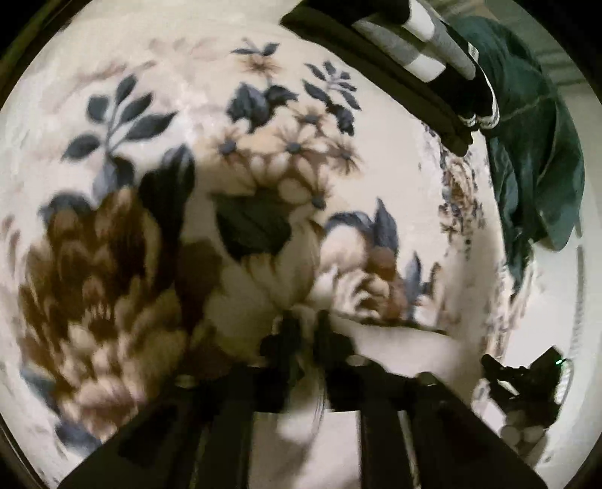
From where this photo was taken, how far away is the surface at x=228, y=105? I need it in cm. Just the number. 11.5
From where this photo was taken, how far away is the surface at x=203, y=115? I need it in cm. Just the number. 10.8
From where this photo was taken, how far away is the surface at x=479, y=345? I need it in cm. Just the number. 31.9
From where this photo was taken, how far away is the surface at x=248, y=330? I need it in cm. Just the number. 12.2
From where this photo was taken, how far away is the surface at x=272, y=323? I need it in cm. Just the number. 12.9
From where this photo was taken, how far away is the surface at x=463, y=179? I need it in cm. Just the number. 27.7
